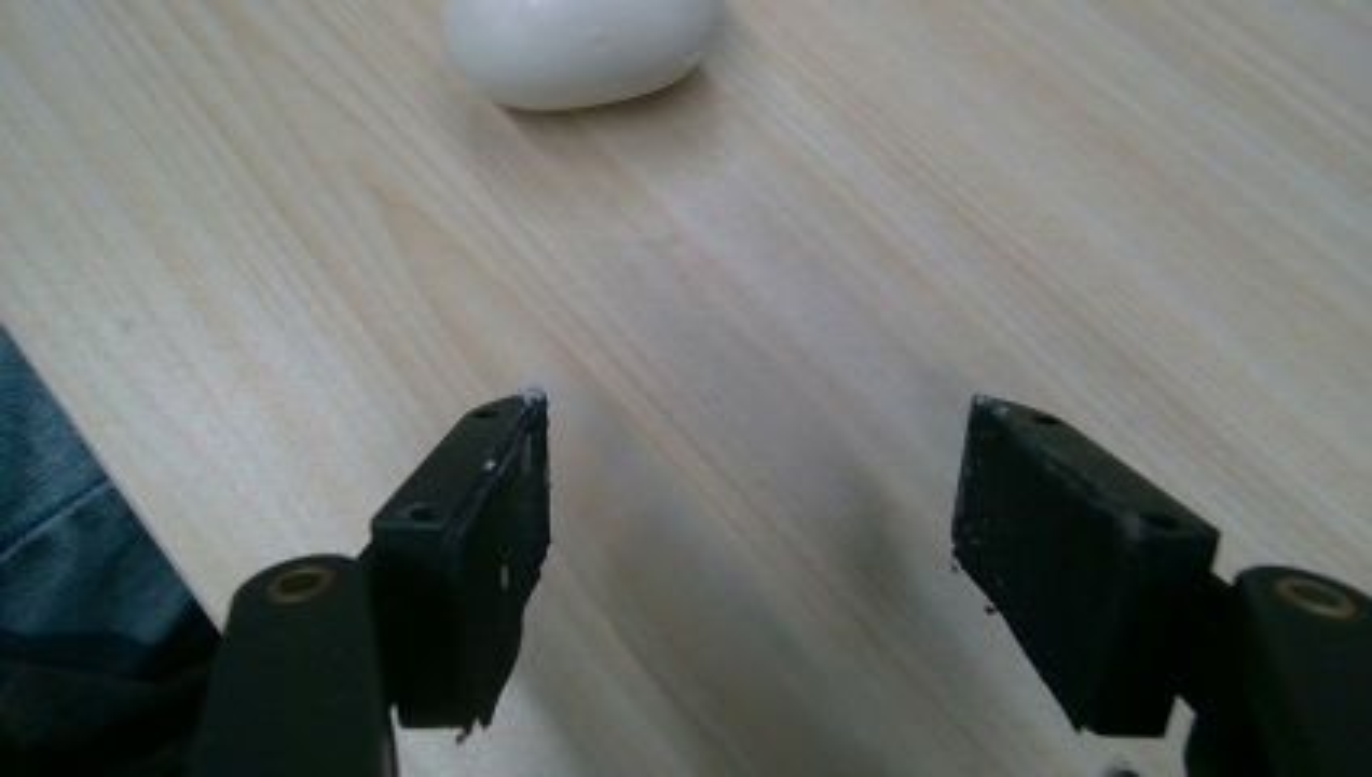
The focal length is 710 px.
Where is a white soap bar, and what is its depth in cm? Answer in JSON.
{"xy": [554, 56], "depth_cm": 12.0}
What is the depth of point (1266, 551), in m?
0.122
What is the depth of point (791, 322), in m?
0.132
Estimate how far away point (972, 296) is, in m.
0.133
